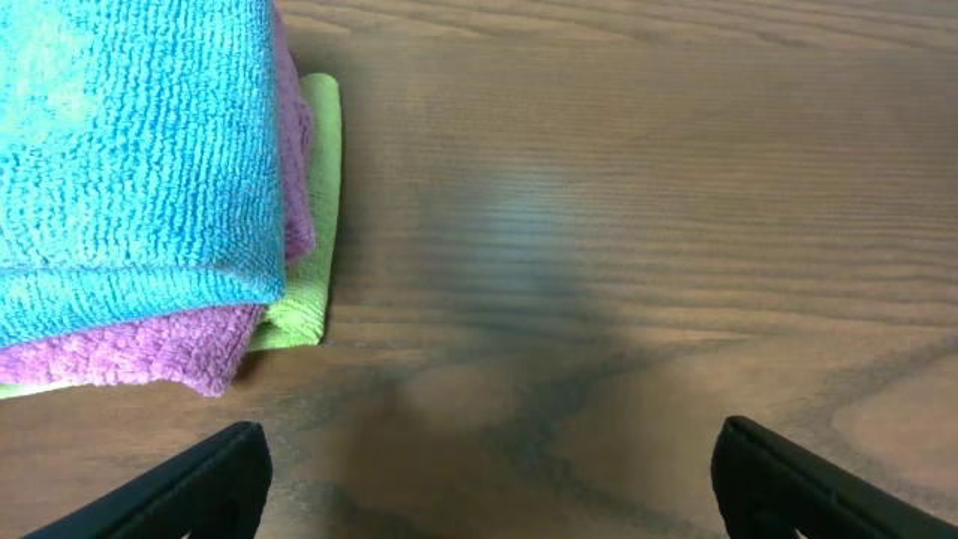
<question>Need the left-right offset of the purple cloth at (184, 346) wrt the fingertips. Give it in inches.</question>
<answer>left: 3.4 inches</answer>
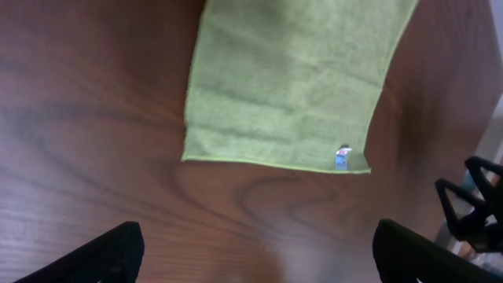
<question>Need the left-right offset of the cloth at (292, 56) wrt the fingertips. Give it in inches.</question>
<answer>right: 1.7 inches</answer>
